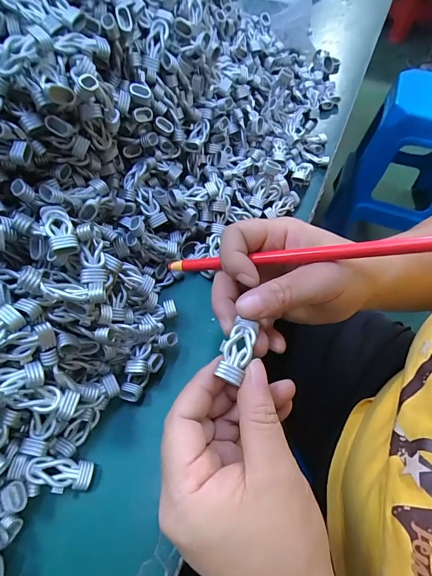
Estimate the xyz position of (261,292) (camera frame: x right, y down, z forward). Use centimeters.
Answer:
(2.7, 0.3, 19.1)

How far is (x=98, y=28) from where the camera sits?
22.7 centimetres

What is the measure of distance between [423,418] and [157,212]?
0.227m

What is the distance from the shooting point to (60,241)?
0.607 feet

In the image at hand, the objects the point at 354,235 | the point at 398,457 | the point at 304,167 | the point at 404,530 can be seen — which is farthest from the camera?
the point at 354,235

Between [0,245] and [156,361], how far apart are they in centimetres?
12.0

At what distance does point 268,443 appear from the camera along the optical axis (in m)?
0.151

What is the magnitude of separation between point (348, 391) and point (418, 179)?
4.109 feet

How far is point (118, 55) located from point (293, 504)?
11.86 inches

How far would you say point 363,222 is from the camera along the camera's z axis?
3.700 feet

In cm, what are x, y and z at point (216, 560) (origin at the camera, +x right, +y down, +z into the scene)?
(0.0, 10.8, 13.0)

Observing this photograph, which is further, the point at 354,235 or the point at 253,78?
the point at 354,235

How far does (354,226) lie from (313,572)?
3.762ft

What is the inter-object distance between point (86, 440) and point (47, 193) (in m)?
0.163

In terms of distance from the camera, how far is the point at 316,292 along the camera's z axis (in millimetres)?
190

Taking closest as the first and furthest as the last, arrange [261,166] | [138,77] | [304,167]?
[138,77] → [261,166] → [304,167]

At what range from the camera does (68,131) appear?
8.37 inches

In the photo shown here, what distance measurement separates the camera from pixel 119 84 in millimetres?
257

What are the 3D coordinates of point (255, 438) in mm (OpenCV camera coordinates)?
(19, 70, 152)

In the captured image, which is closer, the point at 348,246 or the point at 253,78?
the point at 348,246

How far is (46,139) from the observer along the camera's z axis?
0.218 metres

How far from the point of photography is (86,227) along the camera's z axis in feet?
0.646

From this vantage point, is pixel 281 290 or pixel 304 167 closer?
pixel 281 290
